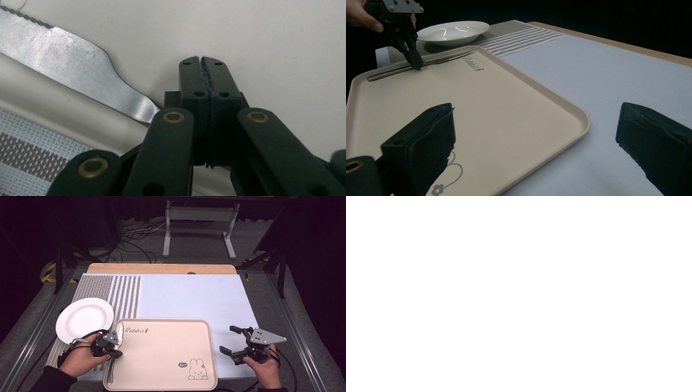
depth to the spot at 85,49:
0.11 metres
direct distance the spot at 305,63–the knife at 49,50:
0.12 metres
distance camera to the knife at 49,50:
0.11 metres
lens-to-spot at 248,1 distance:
0.11 metres
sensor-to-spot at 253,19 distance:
0.11 metres
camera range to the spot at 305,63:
0.11 metres
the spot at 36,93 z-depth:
0.11 metres
